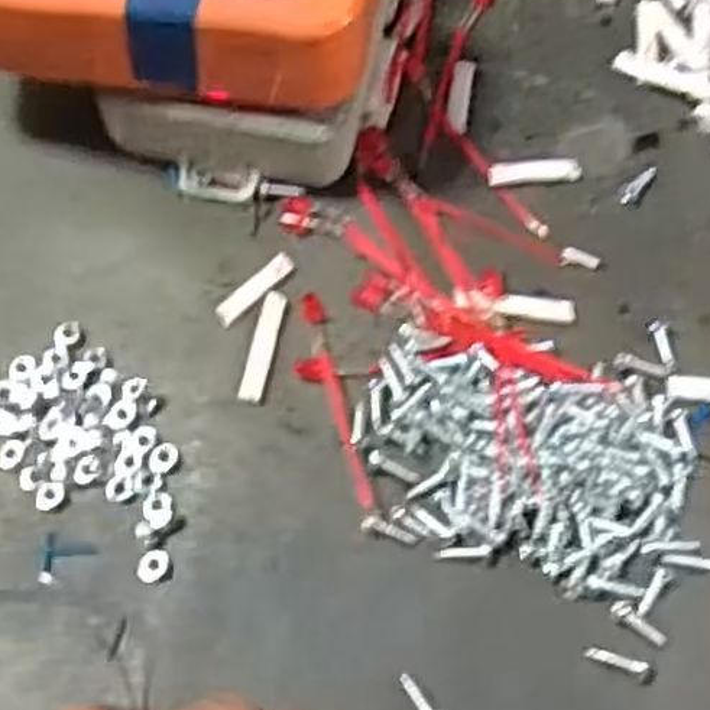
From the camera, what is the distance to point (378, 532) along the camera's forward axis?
0.822ft

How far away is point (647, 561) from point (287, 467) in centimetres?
9.5

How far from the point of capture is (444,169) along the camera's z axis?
11.79 inches

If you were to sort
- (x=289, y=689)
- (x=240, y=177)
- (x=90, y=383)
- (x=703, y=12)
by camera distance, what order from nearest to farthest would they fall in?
(x=289, y=689) → (x=90, y=383) → (x=240, y=177) → (x=703, y=12)

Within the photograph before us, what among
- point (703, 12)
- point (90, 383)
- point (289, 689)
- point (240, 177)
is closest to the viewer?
point (289, 689)

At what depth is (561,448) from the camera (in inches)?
10.09

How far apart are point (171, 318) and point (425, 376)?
7.6 centimetres

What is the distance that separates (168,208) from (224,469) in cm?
8.7

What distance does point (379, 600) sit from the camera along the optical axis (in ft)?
0.801

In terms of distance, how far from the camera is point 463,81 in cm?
31.5

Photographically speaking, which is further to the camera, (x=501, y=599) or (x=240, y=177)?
(x=240, y=177)

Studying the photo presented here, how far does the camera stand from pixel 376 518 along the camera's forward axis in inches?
9.87

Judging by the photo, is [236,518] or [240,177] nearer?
[236,518]

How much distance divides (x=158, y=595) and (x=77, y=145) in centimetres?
14.7

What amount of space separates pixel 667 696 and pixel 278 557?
100 millimetres

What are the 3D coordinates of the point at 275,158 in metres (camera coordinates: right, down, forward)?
(-0.024, -0.058, 0.286)

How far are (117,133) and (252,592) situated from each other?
14.5cm

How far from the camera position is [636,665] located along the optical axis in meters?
0.238

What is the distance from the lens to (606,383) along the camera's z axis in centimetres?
26.6

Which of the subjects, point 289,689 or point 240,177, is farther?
point 240,177

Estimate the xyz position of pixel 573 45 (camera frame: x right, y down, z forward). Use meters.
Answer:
(0.072, -0.103, 0.327)

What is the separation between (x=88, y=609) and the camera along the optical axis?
24.5 cm

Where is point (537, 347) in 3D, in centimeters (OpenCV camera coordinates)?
(5.0, -0.2, 27.2)
